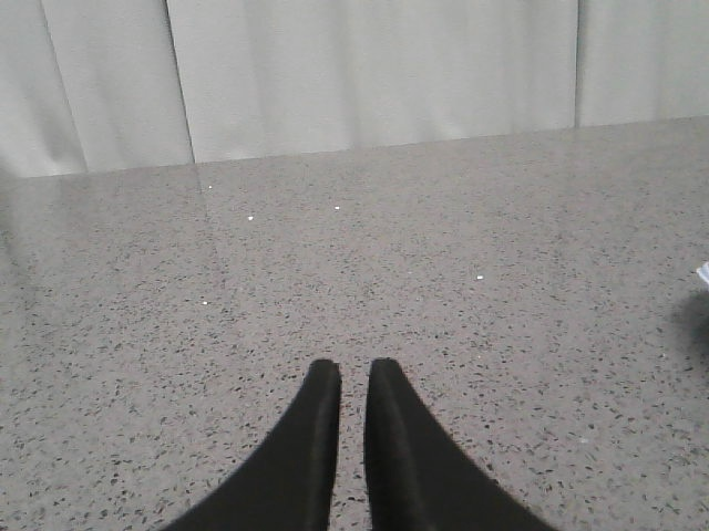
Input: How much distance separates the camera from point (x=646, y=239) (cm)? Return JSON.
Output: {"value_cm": 35.6}
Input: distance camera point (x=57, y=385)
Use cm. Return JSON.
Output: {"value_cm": 26.5}
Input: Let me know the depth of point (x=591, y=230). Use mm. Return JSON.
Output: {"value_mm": 375}
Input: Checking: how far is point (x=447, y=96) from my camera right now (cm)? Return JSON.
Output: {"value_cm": 61.9}
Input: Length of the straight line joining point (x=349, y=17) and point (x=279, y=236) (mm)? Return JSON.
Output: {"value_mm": 300}
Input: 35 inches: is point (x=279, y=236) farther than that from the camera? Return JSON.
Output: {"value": false}
